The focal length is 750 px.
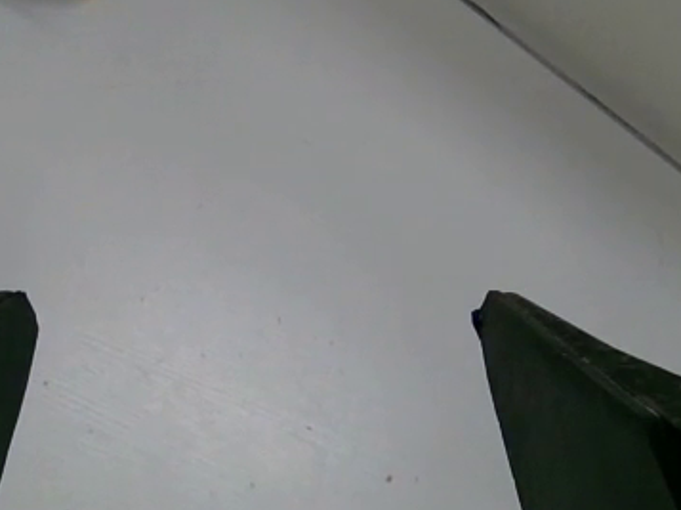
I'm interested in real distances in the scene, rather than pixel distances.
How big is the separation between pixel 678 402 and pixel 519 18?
0.780m

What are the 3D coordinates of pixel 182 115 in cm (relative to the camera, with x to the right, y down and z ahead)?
(-11.1, -9.7, 51.2)

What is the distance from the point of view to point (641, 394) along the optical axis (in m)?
0.094

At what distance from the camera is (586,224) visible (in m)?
0.759

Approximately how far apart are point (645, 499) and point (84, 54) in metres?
0.472

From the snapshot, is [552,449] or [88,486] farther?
[88,486]

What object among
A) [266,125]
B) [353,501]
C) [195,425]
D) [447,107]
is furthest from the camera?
[447,107]

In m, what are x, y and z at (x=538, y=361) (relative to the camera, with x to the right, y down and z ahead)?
(0.031, 0.017, 0.121)

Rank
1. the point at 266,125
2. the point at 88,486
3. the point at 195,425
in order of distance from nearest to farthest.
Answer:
the point at 88,486
the point at 195,425
the point at 266,125

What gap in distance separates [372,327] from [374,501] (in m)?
0.120

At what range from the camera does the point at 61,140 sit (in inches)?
17.80

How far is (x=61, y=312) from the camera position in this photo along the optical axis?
1.376 ft

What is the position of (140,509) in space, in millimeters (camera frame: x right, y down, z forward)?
(-111, 141, 412)

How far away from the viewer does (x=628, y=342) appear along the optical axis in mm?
735

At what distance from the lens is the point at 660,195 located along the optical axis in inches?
34.15

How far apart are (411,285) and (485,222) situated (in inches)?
4.64

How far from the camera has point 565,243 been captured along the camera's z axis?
2.390 feet

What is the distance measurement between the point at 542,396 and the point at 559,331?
0.011 meters

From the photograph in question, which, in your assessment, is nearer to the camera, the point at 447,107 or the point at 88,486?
the point at 88,486

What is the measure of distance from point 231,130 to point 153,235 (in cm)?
10.8

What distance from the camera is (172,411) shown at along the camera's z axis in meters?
0.440

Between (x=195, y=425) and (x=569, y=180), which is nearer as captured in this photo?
(x=195, y=425)

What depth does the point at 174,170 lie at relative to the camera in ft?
1.620
